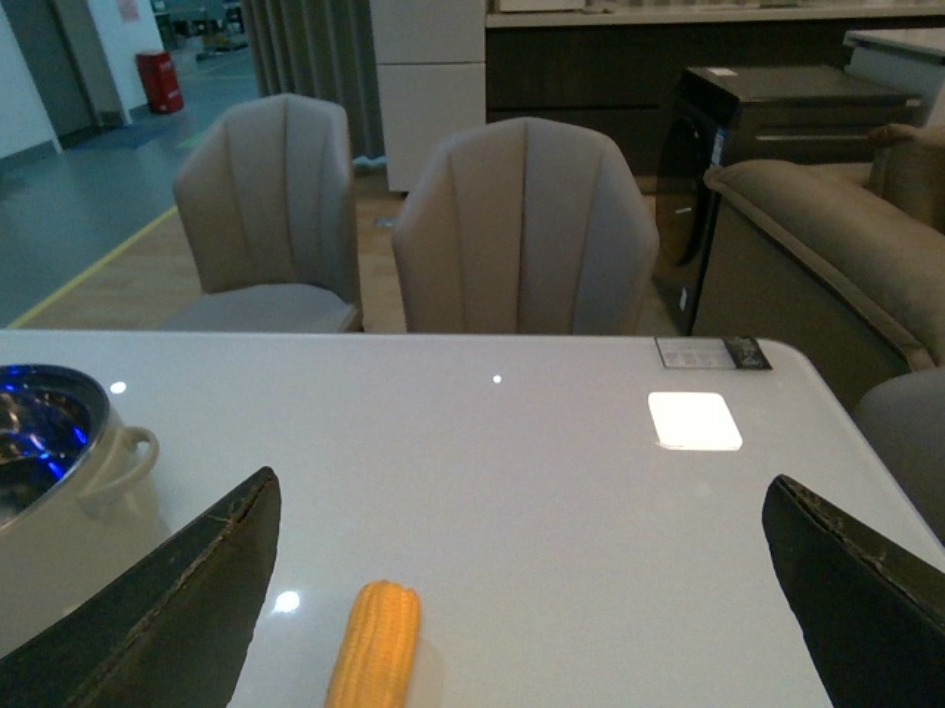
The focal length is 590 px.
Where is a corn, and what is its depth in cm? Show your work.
Location: (375, 657)
Endpoints: (342, 641), (412, 655)
Span in pixels = √((412 − 342)² + (655 − 641)²) = 71 px
Real span ≈ 4.7 cm
Depth = focal length × real span / span in pixels = 590 × 4.7 / 71 = 39.1 cm
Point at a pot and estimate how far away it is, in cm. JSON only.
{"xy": [77, 486], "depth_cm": 39.6}
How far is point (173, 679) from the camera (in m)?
0.071
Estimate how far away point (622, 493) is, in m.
0.580
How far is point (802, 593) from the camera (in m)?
0.089
